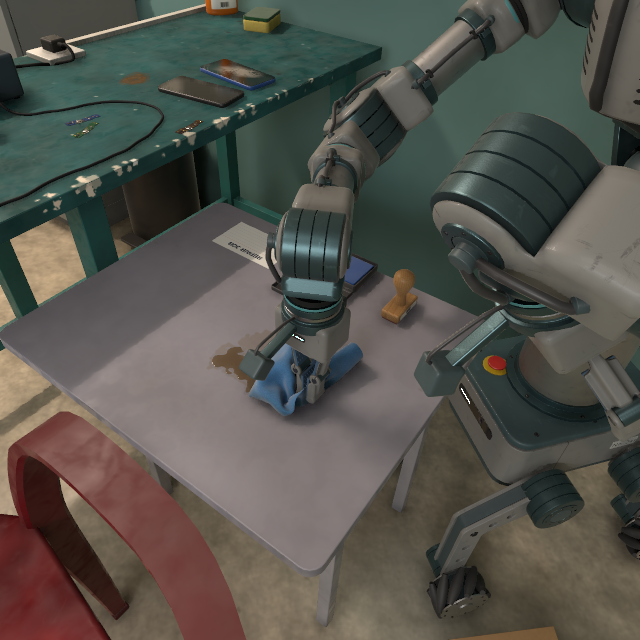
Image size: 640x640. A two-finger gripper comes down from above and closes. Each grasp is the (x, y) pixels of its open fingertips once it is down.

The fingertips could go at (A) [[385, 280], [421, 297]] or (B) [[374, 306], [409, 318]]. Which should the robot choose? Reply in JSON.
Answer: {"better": "A", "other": "misses"}

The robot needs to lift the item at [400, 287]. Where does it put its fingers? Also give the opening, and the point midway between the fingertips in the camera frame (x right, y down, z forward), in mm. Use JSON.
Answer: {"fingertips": [[388, 281], [418, 295]], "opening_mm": 51, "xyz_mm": [122, -46, 789]}

